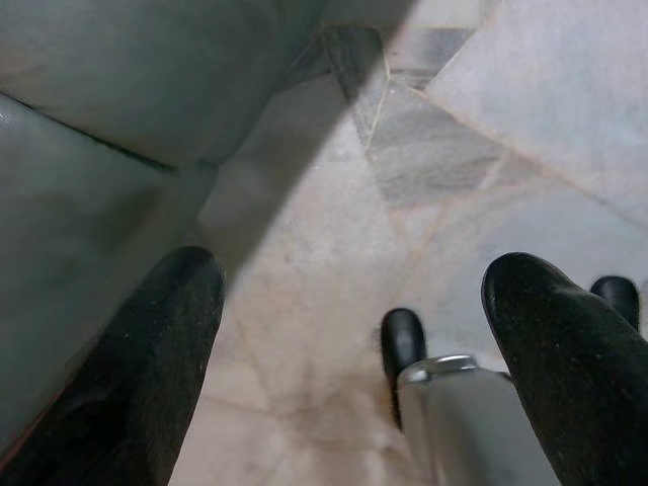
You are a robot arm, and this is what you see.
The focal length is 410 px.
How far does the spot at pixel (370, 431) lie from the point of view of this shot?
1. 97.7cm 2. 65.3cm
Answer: 2
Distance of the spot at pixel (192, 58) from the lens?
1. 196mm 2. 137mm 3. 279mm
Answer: 3
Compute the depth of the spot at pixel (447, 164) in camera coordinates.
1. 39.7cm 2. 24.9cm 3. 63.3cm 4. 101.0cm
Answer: 3
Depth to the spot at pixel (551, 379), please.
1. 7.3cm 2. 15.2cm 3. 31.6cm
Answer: 1
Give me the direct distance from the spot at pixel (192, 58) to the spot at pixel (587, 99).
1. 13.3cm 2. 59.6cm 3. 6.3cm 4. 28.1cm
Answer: 2
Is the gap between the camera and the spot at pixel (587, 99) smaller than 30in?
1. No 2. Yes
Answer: 2
